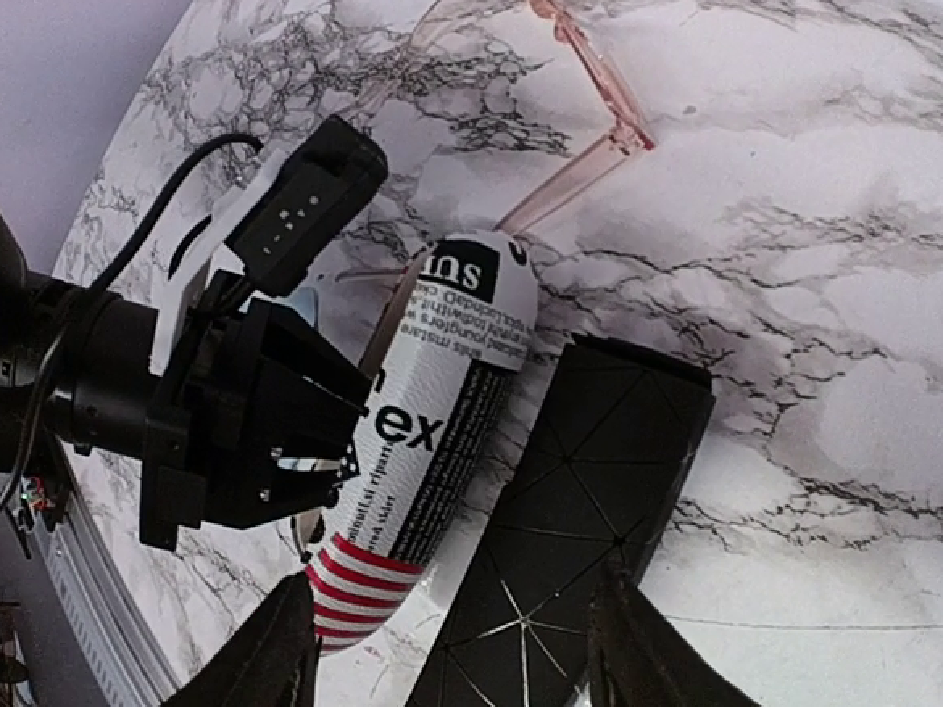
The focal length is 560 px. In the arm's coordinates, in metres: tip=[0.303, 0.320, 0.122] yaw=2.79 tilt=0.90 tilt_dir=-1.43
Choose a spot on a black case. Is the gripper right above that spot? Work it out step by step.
Black case: at (590, 495)
Spot straight below the gripper: (579, 555)
Offset right in the image ≈ 0.004 m
Offset up in the image ≈ 0.018 m
Image right, in the arm's axes = (cos(yaw), sin(yaw)) = (cos(2.79), sin(2.79)) = (-0.939, 0.344)
Image up, in the arm's axes = (-sin(yaw), cos(yaw)) = (-0.344, -0.939)
Move = offset right × image right + offset up × image up = 0.004 × (-0.939, 0.344) + 0.018 × (-0.344, -0.939) = (-0.010, -0.016) m
New position = tip + move = (0.303, 0.320) + (-0.010, -0.016) = (0.293, 0.304) m
Distance to move = √((-0.010)² + (-0.016)²) = 0.019 m
Lined up (within 0.02 m)? 0.019 < 0.02, so yes
